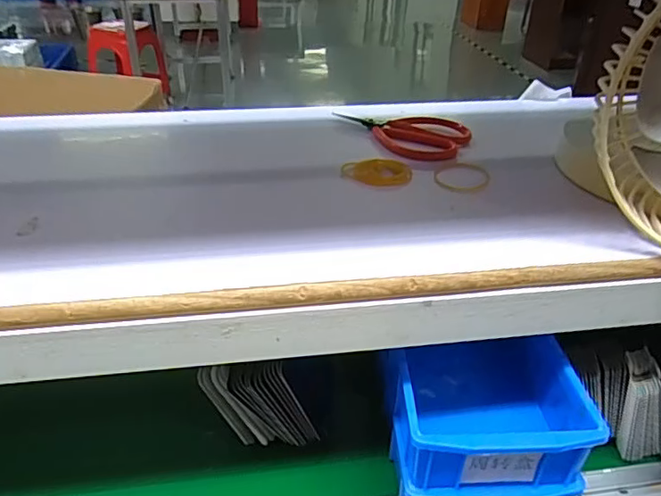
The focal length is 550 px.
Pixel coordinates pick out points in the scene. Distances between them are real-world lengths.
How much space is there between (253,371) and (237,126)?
0.245m

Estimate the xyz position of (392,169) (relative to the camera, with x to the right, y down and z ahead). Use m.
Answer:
(0.051, -0.065, 0.448)

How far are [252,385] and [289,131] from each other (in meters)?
0.249

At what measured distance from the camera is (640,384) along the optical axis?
1.480ft

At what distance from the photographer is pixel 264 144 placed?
548 mm

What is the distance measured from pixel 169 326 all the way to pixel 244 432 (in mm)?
201

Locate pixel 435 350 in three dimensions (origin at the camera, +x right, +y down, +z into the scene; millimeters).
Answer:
(96, 93, 496)

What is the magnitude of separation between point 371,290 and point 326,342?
0.047 meters

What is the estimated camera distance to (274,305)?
324mm

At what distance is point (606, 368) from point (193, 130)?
0.435 m

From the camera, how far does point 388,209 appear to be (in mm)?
427

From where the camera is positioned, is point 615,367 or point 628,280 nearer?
point 628,280

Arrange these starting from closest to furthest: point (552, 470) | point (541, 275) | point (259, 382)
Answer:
point (541, 275)
point (552, 470)
point (259, 382)

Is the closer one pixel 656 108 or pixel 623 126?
pixel 656 108

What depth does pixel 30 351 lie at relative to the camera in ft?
1.037

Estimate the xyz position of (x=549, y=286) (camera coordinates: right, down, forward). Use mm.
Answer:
(141, 25, 352)

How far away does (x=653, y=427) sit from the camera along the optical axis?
18.51 inches

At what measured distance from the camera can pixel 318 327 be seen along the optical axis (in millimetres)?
340

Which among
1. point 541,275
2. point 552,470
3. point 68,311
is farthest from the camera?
point 552,470

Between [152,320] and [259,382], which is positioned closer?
[152,320]

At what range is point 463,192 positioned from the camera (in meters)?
0.428

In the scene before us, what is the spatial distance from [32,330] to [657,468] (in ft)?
1.732

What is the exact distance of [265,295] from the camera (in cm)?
32.1
